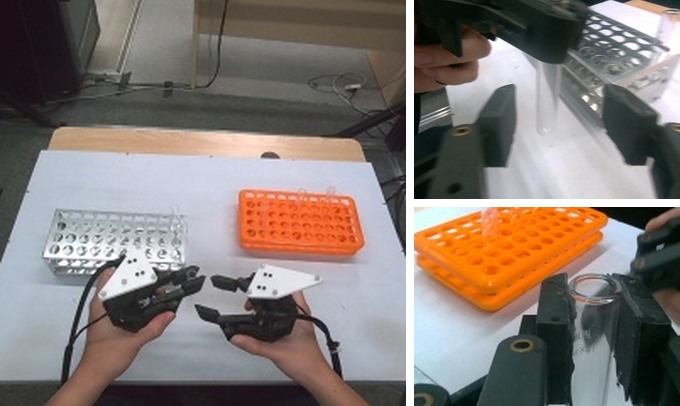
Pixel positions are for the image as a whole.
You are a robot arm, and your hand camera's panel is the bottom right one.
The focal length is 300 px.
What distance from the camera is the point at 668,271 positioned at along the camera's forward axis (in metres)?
0.146

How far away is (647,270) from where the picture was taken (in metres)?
0.145

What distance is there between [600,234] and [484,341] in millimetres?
243

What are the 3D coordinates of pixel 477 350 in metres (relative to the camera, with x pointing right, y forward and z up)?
(-0.063, 0.278, -0.040)

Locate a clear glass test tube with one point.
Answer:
[591, 337]

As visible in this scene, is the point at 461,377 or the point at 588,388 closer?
the point at 588,388

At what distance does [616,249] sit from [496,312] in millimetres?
230

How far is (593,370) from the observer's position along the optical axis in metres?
0.092

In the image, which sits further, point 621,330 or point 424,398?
point 621,330

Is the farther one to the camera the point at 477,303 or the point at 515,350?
the point at 477,303

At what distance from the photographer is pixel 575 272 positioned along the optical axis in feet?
1.285

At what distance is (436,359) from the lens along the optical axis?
265mm

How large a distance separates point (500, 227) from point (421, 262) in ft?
0.326

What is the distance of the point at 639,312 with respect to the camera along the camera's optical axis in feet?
0.266

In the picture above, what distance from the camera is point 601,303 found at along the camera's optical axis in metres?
0.083

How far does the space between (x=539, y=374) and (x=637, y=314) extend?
0.033 metres

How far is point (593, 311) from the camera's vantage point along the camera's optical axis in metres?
0.084

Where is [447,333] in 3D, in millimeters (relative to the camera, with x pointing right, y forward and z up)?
(-93, 289, -25)
